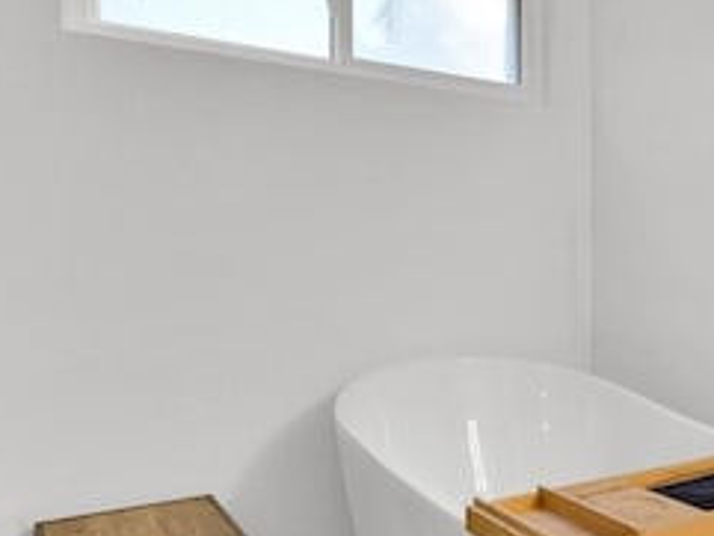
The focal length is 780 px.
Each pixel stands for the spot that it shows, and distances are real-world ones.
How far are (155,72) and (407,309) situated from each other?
2.71 ft

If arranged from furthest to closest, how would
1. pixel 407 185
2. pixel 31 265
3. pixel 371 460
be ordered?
pixel 407 185
pixel 31 265
pixel 371 460

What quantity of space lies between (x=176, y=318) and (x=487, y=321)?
836 millimetres

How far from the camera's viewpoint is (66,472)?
187cm

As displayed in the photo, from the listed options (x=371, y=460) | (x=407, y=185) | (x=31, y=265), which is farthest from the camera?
(x=407, y=185)

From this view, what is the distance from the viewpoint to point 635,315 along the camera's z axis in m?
2.22

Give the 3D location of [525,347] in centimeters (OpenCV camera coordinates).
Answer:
(53, 25, 235)

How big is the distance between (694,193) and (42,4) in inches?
61.9

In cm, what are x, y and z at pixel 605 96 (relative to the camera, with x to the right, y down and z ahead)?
(79, -55, 236)

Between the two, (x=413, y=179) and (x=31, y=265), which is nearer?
(x=31, y=265)

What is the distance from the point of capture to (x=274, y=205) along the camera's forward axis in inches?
80.3

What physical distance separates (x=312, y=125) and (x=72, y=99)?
511 millimetres

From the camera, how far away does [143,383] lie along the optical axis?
76.1 inches

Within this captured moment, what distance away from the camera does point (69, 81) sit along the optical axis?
1.89 m

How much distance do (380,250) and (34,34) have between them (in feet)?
2.88

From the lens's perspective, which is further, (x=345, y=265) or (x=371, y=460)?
(x=345, y=265)

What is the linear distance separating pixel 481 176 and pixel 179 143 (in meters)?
0.80

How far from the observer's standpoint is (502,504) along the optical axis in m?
1.17

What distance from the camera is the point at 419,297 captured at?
7.20 feet

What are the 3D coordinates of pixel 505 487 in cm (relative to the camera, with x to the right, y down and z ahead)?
(41, 60, 210)

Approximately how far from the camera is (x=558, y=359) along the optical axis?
2403 mm

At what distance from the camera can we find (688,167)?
200 cm
